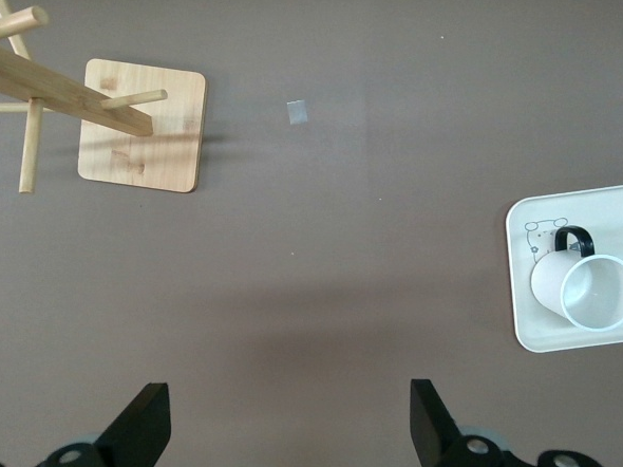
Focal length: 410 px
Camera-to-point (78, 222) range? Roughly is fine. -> About 57 cm
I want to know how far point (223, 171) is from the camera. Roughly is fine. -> About 56 cm
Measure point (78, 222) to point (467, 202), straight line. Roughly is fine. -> About 54 cm
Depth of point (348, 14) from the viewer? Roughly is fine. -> About 54 cm
